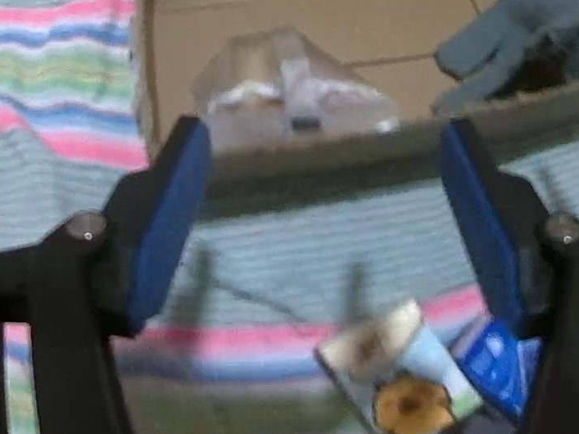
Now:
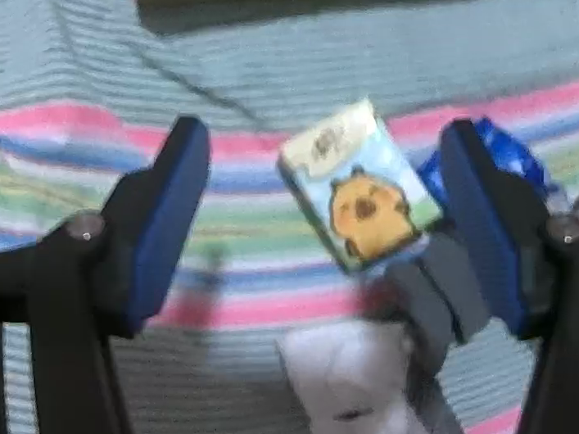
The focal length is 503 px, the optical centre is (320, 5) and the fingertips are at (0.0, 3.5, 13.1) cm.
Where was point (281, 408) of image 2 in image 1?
out of view
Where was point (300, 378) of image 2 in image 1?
out of view
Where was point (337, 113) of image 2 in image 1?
[381, 316]
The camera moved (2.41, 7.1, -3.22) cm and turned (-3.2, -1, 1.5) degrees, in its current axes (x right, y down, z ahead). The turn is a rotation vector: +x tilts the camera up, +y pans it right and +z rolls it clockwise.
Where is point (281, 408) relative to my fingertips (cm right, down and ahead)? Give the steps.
In image 1: out of view, so can't triangulate
Estimated depth: about 15.8 cm
Right of the camera: about -1.6 cm
Down from the camera: about 16.7 cm
From the fingertips = (right, down, depth) - fingertips = (-1.6, 16.7, 15.8) - (0.0, 3.5, 13.1) = (-1.6, 13.2, 2.7) cm
Is that point where the fingertips would close? no
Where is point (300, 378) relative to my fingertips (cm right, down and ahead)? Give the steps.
In image 1: out of view, so can't triangulate
Estimated depth: about 15.2 cm
Right of the camera: about -0.7 cm
Down from the camera: about 14.2 cm
From the fingertips = (right, down, depth) - fingertips = (-0.7, 14.2, 15.2) - (0.0, 3.5, 13.1) = (-0.7, 10.7, 2.1) cm
Is that point where the fingertips would close? no
